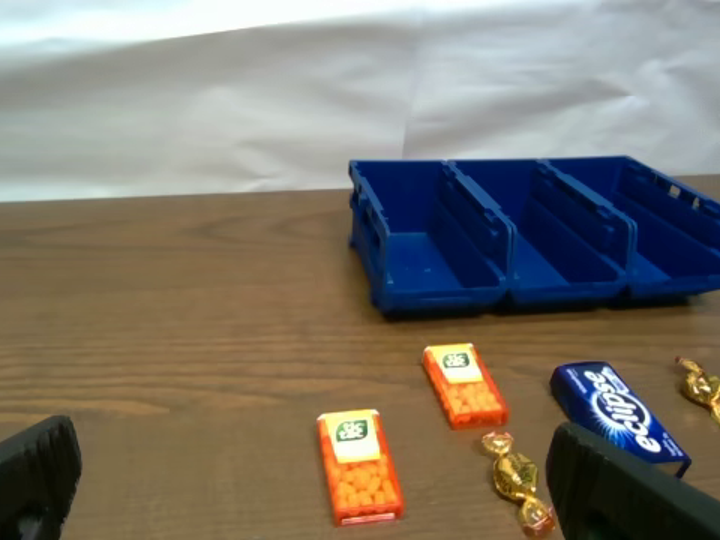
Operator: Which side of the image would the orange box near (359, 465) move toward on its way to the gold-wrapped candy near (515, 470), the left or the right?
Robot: Right.
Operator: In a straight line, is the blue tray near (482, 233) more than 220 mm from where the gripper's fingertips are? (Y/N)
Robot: Y.
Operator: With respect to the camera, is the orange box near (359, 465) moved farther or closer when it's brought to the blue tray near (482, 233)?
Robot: Farther.
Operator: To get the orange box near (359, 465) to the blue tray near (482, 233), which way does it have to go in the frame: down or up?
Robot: Up.
